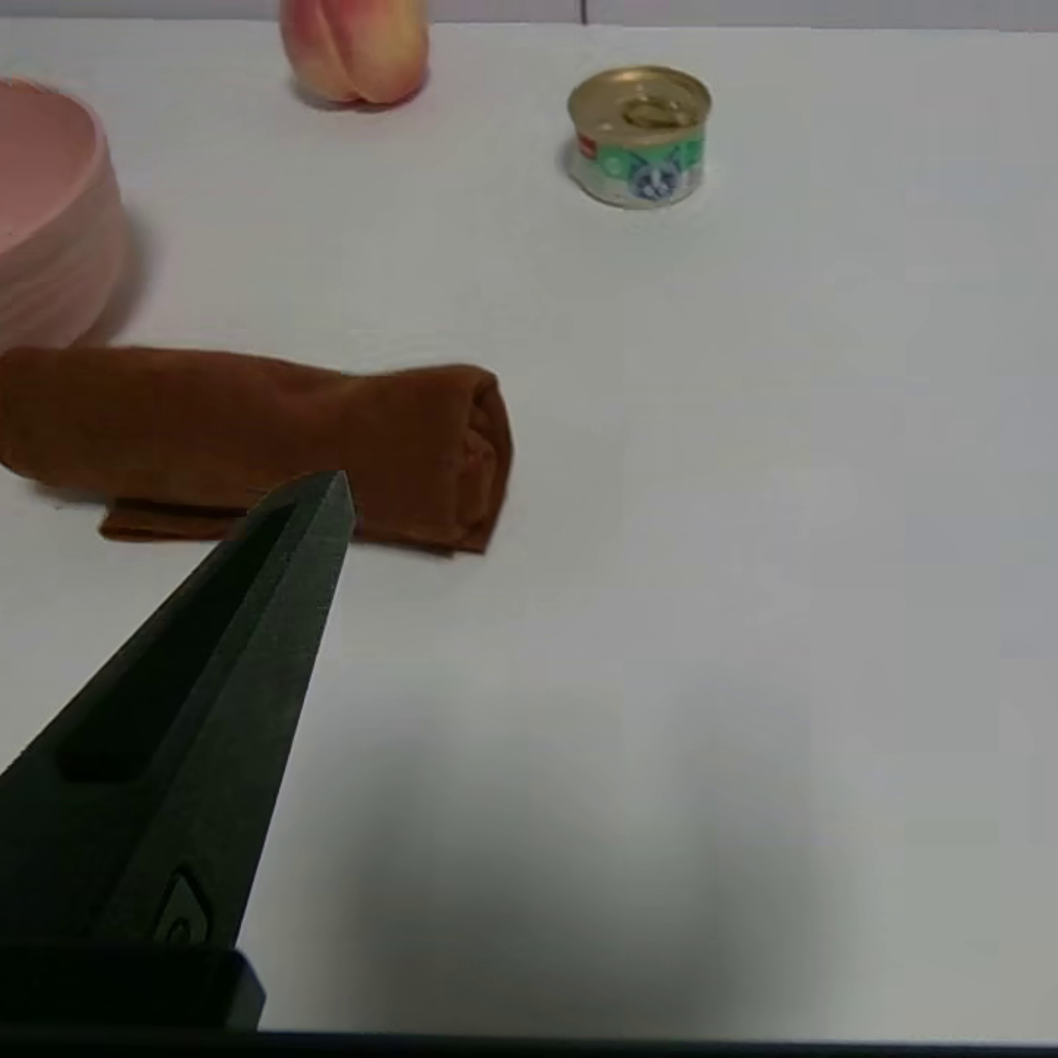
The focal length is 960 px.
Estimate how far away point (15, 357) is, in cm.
32.2
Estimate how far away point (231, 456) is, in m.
0.308
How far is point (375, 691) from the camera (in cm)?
30.4
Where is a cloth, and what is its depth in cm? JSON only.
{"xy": [175, 431], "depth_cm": 30.9}
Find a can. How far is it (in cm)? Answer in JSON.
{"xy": [639, 105], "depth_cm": 45.2}
